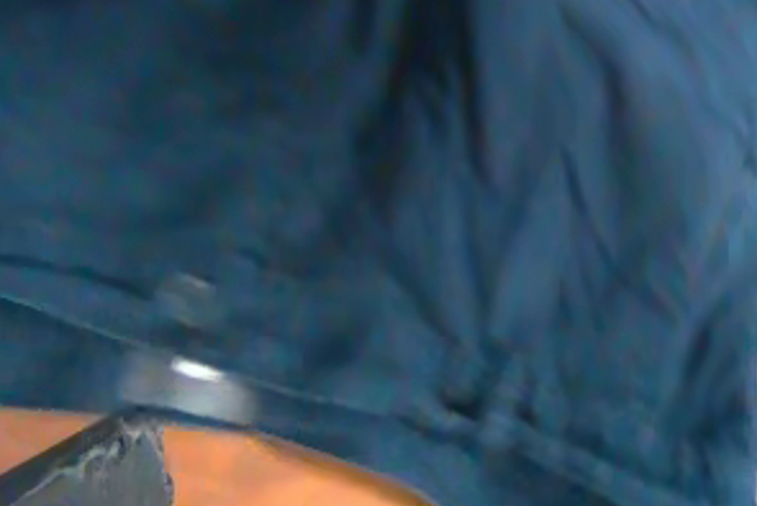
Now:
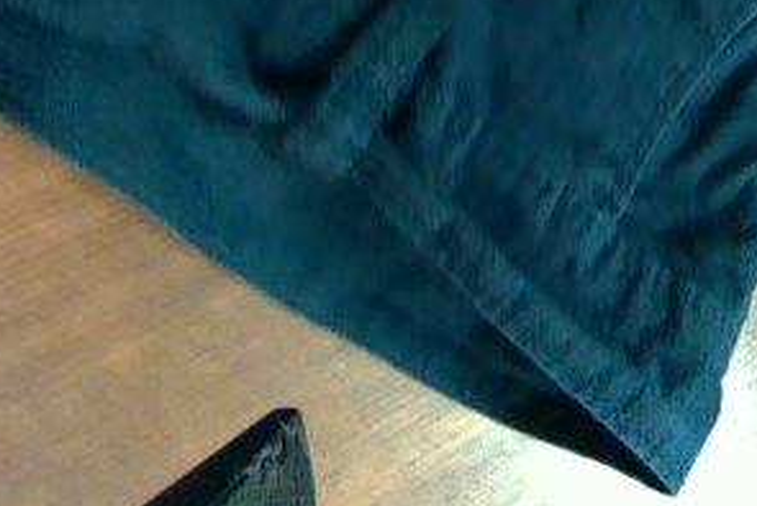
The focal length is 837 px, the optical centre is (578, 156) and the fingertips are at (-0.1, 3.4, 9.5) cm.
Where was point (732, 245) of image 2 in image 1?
[733, 422]
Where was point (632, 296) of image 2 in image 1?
[678, 465]
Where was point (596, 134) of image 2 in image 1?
[627, 385]
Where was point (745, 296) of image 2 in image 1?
[751, 448]
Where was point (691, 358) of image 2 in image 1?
[726, 489]
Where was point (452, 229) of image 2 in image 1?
[569, 454]
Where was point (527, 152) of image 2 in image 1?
[592, 405]
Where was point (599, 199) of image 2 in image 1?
[640, 418]
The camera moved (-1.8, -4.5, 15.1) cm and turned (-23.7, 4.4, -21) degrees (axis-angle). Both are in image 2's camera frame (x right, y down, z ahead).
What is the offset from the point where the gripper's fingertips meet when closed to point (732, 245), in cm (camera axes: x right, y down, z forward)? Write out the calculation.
In image 1: (733, 422)
Lens distortion: small
Corrected for the turn = (733, 422) rotated by (23.7, -4.4, 21) degrees = (624, 98)
Parallax in y = 98 - 245 = -147 px
Pixels from centre = 98 - 156 = -58 px
Depth = (focal length * move down - pixels from centre * move ahead) / parallax = (837 * (-4.5) - (-58) * 15.1) / (-147) = (-3766.5 - (-875.8)) / (-147) = -2890.7 / (-147) = 19.7 cm
Right of the camera = (x - centre x) * depth / focal length = (732 - 578) * 19.7 / 837 = 3.6 cm
Down from the camera = (y - centre y) * depth / focal length = (245 - 156) * 19.7 / 837 = 2.1 cm
Offset = (right, down, depth) - fingertips = (3.6, 2.1, 19.7) - (-0.1, 3.4, 9.5) = (3.7, -1.3, 10.2) cm
Would the fingertips close on that exact spot? no
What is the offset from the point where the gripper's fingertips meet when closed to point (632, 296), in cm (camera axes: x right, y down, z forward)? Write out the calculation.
In image 1: (678, 465)
Lens distortion: small
Corrected for the turn = (678, 465) rotated by (23.7, -4.4, 21) degrees = (561, 115)
Parallax in y = 115 - 296 = -181 px
Pixels from centre = 115 - 156 = -41 px
Depth = (focal length * move down - pixels from centre * move ahead) / parallax = (837 * (-4.5) - (-41) * 15.1) / (-181) = (-3766.5 - (-619.1)) / (-181) = -3147.4 / (-181) = 17.4 cm
Right of the camera = (x - centre x) * depth / focal length = (632 - 578) * 17.4 / 837 = 1.1 cm
Down from the camera = (y - centre y) * depth / focal length = (296 - 156) * 17.4 / 837 = 2.9 cm
Offset = (right, down, depth) - fingertips = (1.1, 2.9, 17.4) - (-0.1, 3.4, 9.5) = (1.2, -0.5, 7.9) cm
Would the fingertips close on that exact spot? no
